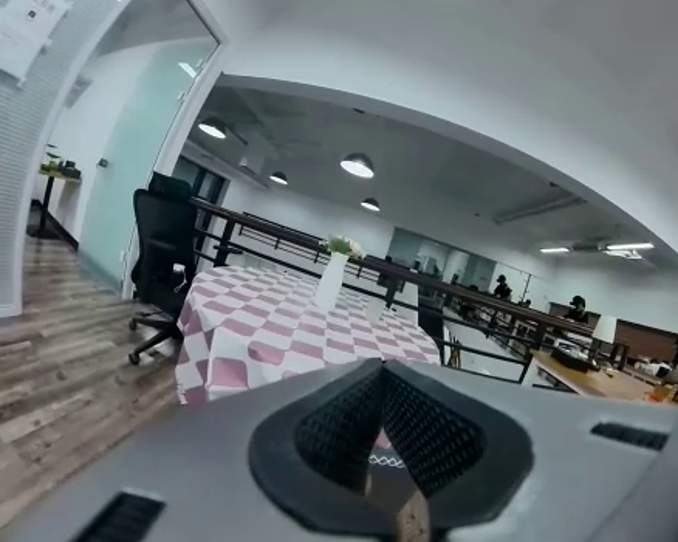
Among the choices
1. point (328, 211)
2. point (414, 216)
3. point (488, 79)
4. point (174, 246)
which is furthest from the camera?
point (328, 211)

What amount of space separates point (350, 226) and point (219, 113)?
156.07 inches

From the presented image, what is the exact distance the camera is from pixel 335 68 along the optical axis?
148.0cm

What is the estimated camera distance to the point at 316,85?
1.512 meters

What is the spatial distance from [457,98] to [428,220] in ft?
13.060

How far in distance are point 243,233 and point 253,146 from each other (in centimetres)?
273.5

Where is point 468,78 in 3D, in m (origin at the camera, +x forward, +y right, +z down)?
(1.294, 0.966, -1.521)

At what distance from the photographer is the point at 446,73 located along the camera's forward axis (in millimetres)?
1325

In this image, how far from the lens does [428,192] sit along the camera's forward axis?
5.077 metres

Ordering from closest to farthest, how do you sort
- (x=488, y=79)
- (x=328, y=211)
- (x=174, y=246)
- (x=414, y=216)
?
(x=174, y=246), (x=488, y=79), (x=414, y=216), (x=328, y=211)

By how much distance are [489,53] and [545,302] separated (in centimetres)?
597.0

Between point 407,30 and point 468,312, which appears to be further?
point 468,312

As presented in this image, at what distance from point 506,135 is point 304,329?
1.873 meters

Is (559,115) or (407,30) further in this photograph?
(407,30)

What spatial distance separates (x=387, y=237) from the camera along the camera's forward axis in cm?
554.8

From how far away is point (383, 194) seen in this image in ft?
17.376

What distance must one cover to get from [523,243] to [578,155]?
4.397 metres

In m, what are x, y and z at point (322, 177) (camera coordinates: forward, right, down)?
(5.605, -0.453, -2.328)

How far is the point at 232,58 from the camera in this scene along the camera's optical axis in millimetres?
1600

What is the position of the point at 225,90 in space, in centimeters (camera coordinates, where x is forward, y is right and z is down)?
(385.9, -248.1, -356.2)

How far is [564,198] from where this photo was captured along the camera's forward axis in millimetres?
3199

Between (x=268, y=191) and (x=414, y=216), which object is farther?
(x=268, y=191)

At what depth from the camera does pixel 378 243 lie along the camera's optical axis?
5598 mm
